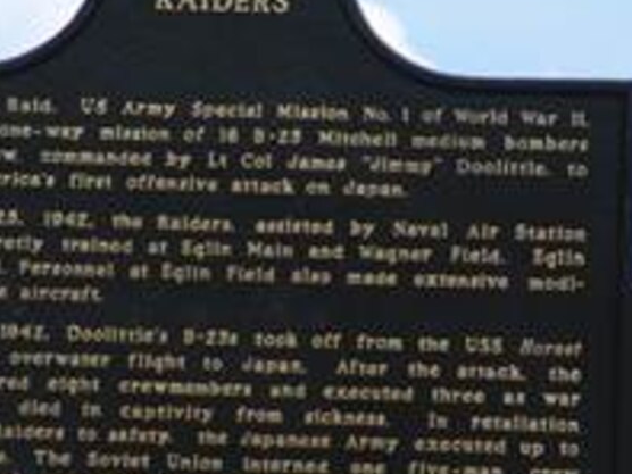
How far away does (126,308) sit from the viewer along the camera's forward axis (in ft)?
25.3

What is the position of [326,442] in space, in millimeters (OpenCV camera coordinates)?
(34, 640, 7546)

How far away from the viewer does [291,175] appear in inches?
306

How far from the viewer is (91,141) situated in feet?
25.8

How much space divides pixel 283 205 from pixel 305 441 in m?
0.77

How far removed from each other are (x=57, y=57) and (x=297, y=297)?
116 centimetres

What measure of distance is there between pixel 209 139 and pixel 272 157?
0.22m

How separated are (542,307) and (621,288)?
0.85 ft

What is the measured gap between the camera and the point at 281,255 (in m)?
7.71

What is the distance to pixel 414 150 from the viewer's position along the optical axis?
7803mm

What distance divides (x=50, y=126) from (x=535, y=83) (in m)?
1.58

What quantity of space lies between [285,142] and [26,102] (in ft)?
2.85

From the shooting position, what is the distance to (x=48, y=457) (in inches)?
298

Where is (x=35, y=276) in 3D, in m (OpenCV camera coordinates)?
(-0.89, 0.13, 7.72)

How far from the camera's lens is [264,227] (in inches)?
305

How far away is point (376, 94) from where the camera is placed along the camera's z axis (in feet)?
25.9

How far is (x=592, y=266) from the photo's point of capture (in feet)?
25.3

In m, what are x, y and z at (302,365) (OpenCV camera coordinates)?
(-0.04, 0.40, 7.61)
